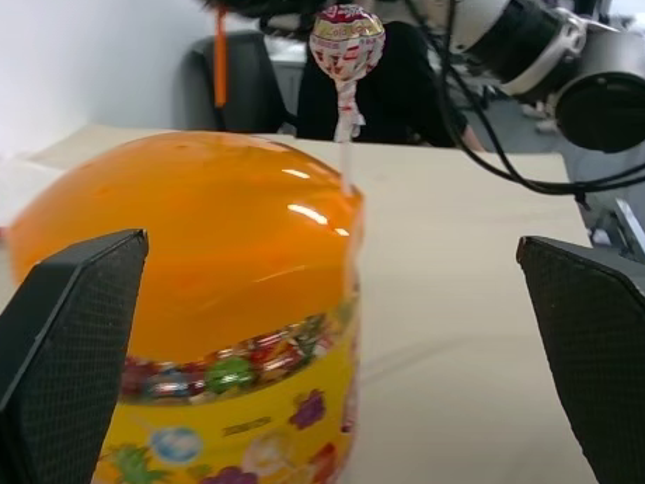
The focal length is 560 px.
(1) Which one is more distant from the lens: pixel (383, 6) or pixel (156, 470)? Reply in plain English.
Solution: Probably pixel (383, 6).
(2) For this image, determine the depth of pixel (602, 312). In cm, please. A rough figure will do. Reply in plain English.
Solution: Maybe 8 cm.
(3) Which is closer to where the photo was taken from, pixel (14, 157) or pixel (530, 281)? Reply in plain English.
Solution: Pixel (530, 281) is closest.
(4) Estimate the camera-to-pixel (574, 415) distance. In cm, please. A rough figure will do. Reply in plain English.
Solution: Approximately 9 cm.
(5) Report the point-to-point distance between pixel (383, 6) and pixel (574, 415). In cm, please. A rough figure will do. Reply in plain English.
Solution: Looks like 30 cm.
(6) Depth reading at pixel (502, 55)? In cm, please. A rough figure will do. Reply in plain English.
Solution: The camera is 35 cm from pixel (502, 55).
